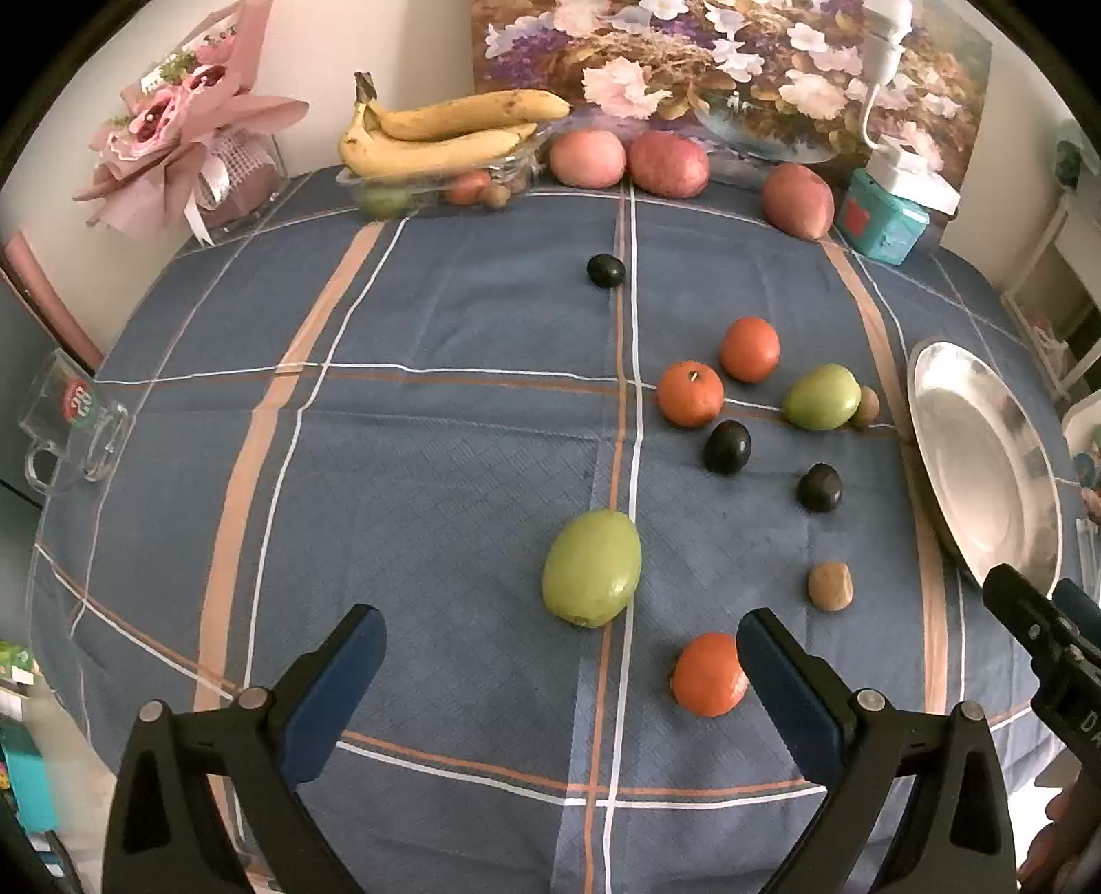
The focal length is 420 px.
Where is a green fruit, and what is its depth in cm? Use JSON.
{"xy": [594, 563], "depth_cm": 16.3}
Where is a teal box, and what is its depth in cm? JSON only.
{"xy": [861, 219], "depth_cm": 29.0}
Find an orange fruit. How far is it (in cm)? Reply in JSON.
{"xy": [689, 389], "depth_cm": 20.5}
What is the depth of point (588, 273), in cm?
26.8
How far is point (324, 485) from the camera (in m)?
0.211
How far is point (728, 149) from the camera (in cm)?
31.5
